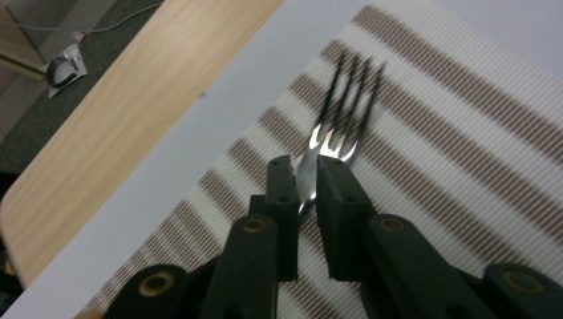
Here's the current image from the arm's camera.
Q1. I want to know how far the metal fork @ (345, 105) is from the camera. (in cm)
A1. The distance from the camera to the metal fork @ (345, 105) is 14 cm.

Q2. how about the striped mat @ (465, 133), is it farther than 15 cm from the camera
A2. Nope.

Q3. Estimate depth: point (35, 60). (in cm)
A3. The camera sees point (35, 60) at a depth of 129 cm.

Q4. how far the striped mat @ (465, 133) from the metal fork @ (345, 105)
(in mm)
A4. The direct distance between the striped mat @ (465, 133) and the metal fork @ (345, 105) works out to 52 mm.

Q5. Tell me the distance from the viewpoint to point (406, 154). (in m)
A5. The z-distance from the camera to point (406, 154) is 0.13 m.

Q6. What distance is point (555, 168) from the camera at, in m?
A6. The range from the camera to point (555, 168) is 0.11 m.

